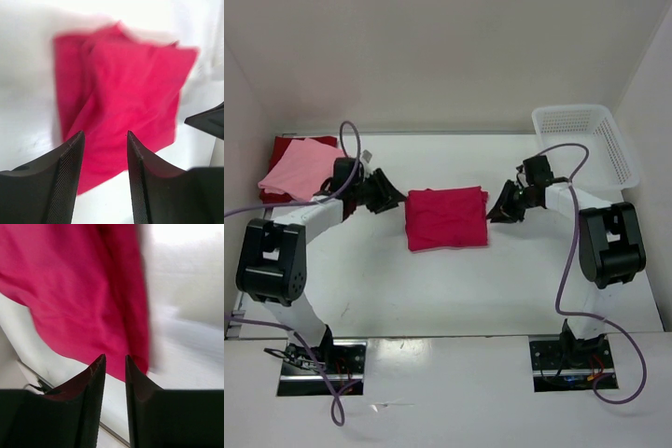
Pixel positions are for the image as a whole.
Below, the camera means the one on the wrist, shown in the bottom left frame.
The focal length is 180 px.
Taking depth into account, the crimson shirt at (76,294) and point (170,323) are 8.6 centimeters apart.
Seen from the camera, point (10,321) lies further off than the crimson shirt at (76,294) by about 38.4 centimeters.
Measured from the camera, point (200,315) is 13.4 centimeters away.
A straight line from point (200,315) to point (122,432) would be 34.3 centimeters long.
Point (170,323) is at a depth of 15.7 centimeters.
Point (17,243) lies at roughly 17.8 centimeters from the camera.
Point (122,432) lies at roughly 39.0 centimeters from the camera.
